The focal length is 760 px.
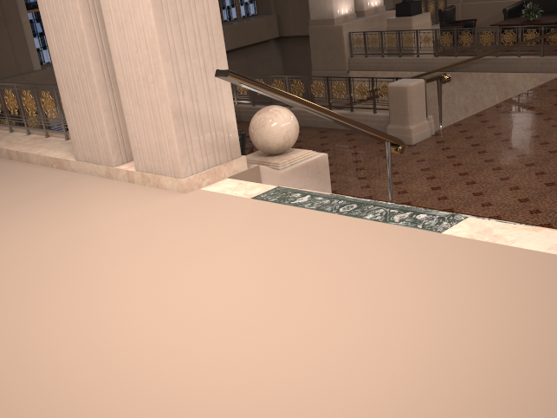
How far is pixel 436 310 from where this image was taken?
157 inches

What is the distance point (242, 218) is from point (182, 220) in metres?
0.50

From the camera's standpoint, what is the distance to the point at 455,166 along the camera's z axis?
378 inches

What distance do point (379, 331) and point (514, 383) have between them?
0.79 m

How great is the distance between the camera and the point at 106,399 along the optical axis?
3.53m

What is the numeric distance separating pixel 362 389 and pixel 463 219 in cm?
214

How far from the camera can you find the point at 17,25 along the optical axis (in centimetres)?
1914

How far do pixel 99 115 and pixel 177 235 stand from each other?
83.2 inches

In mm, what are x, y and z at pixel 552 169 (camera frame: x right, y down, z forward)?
(3137, -434, 9022)

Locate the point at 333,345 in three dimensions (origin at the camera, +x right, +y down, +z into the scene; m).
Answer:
(0.28, 0.68, 3.76)

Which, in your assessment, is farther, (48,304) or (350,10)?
(350,10)

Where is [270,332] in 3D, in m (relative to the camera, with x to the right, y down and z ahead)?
(-0.04, 0.65, 3.97)

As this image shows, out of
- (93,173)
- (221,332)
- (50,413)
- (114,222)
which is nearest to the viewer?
(50,413)

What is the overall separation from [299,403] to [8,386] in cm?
155

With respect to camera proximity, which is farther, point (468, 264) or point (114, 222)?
point (114, 222)

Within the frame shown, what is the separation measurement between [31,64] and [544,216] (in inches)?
598

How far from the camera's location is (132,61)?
6.57m

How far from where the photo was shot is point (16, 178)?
7975mm

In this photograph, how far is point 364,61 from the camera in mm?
16995

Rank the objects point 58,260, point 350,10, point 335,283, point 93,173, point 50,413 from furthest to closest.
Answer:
point 350,10 → point 93,173 → point 58,260 → point 335,283 → point 50,413

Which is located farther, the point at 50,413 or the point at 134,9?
the point at 134,9

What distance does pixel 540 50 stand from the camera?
16.4 meters

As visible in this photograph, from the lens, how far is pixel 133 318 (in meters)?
4.35
